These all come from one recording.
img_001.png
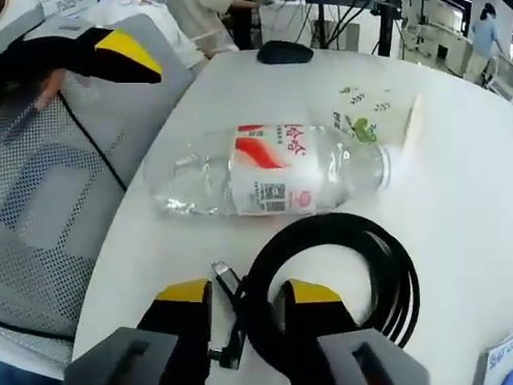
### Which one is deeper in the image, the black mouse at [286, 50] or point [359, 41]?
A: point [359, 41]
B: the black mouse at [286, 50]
A

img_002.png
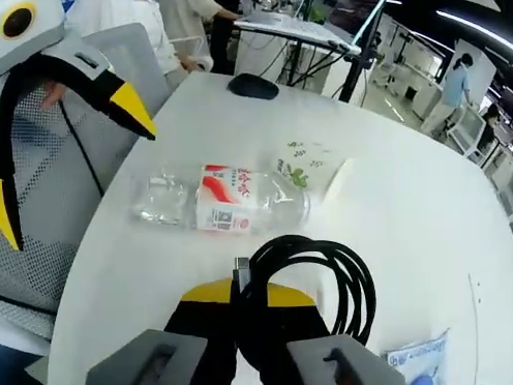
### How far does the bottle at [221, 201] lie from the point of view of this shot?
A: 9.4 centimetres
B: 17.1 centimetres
B

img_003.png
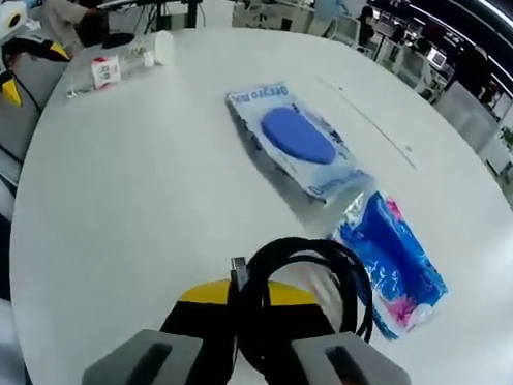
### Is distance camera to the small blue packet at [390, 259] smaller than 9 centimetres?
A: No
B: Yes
A

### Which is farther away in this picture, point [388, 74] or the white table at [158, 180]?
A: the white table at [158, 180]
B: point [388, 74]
B

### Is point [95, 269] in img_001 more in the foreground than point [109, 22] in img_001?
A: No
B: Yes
B

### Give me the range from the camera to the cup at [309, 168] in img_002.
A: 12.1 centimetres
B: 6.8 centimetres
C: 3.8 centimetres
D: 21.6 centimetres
D

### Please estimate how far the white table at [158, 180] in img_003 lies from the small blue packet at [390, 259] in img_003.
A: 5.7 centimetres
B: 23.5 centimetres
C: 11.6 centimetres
B

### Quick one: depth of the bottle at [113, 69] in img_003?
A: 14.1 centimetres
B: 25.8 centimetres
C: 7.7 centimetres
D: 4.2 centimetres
B

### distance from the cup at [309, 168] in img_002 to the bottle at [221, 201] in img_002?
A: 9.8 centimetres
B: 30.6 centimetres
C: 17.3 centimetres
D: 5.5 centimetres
A

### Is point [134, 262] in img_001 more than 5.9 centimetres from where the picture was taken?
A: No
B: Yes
B

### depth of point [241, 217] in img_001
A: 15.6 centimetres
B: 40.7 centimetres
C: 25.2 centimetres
A

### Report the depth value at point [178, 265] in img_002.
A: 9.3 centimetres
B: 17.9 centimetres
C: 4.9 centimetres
B

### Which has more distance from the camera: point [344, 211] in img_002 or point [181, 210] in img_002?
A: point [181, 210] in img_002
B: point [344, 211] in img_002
B

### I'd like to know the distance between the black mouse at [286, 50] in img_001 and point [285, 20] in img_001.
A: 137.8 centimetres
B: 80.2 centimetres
A

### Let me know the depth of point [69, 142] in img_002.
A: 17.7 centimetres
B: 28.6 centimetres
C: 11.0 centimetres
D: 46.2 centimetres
A

